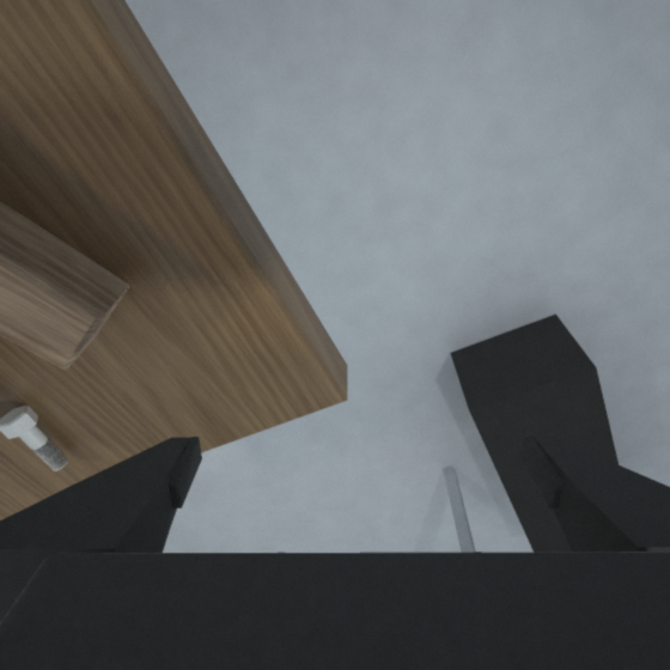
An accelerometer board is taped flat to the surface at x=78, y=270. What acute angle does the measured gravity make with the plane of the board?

about 0°

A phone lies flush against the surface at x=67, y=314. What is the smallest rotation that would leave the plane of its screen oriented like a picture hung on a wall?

about 90°

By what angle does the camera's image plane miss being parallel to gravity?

about 56°

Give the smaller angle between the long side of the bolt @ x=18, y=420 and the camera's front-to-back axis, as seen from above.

about 20°

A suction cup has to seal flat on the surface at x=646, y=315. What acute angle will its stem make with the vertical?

about 0°

